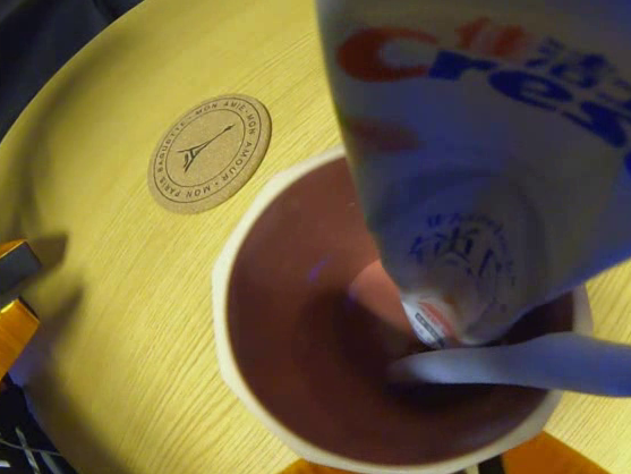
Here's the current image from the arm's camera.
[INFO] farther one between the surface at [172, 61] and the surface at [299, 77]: The surface at [172, 61]
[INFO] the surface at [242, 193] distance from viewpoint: 211 millimeters
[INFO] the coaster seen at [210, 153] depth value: 230 millimeters
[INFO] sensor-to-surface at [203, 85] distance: 260 millimeters
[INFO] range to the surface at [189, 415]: 182 millimeters
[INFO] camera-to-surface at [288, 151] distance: 210 millimeters
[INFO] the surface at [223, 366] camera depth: 78 millimeters
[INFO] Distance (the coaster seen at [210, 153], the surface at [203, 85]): 82 millimeters
